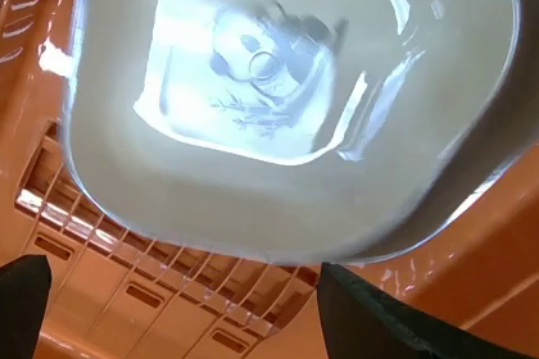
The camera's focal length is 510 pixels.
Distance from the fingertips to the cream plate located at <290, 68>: 0.118 m.
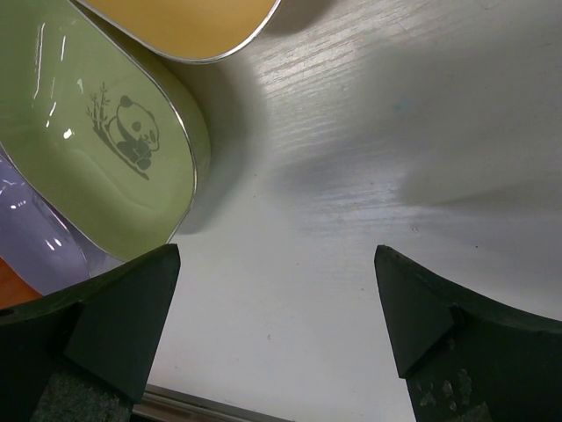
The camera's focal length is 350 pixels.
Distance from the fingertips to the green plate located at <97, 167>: 0.172 m.
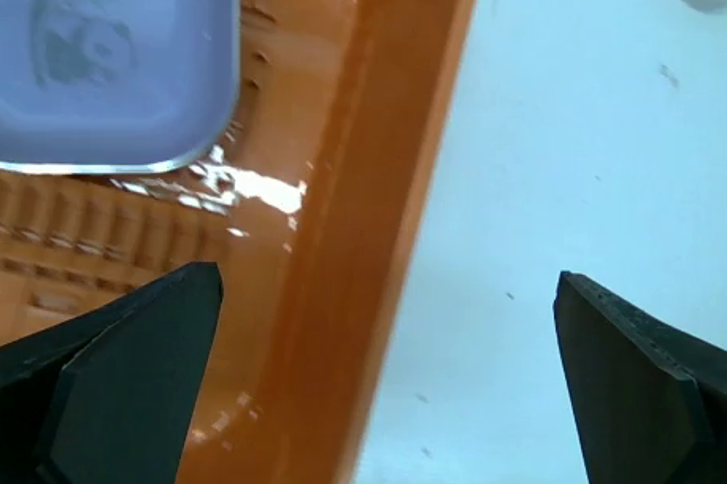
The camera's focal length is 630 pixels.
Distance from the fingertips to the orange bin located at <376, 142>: 0.178 m.
